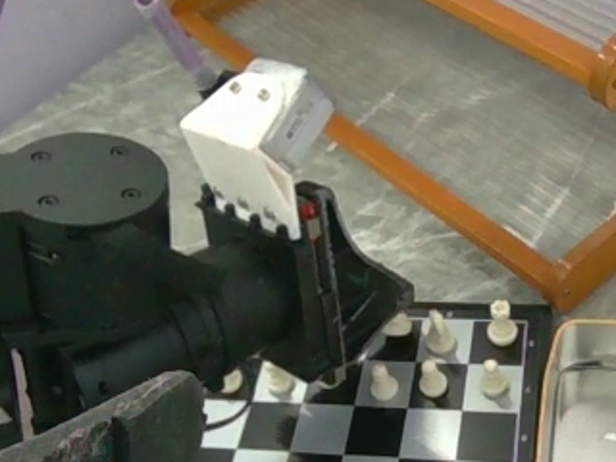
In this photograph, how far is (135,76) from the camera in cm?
80.4

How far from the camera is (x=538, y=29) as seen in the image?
0.450 metres

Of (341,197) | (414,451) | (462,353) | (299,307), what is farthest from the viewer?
(341,197)

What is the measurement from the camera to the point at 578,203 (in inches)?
22.28

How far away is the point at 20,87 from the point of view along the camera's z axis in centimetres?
80.9

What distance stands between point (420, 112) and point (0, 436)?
433 mm

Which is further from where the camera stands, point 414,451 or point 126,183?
point 414,451

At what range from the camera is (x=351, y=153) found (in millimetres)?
634

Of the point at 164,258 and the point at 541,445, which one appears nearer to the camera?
the point at 164,258

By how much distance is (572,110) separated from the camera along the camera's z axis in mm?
632

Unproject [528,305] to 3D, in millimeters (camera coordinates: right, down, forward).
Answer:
(136, 45, 500)

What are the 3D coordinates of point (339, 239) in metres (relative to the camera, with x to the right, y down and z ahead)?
(0.017, 0.005, 0.422)

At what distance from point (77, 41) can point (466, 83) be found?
1.217ft

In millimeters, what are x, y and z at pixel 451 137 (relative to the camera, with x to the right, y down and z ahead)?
(112, -72, 644)

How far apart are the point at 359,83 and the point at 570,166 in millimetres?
207

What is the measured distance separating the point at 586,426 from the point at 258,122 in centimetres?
24.7

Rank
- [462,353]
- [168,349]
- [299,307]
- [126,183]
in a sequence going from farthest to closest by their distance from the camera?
[462,353] → [299,307] → [168,349] → [126,183]

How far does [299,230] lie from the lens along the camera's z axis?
374 millimetres

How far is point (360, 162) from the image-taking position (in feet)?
2.133

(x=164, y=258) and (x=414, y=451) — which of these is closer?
(x=164, y=258)

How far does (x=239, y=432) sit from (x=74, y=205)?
225mm

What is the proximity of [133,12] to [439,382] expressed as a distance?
54.7 centimetres

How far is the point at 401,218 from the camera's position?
600 millimetres
